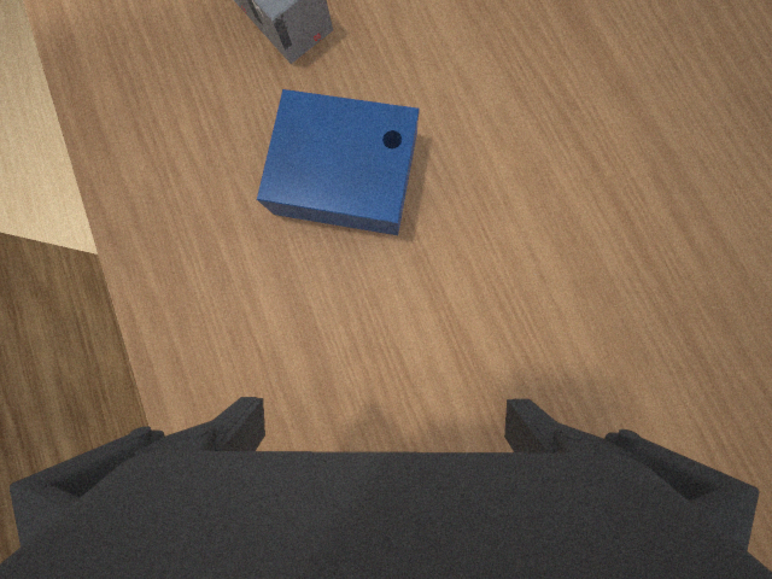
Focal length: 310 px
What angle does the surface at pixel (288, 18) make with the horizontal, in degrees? Around 90 degrees.
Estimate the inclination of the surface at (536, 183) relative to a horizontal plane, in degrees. Around 0 degrees.
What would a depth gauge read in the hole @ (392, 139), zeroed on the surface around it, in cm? Around 1.6 centimetres.
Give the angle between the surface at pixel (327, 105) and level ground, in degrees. Around 0 degrees.
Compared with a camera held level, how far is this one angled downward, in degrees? Around 83 degrees.
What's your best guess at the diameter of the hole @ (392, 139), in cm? Around 1.1 centimetres.
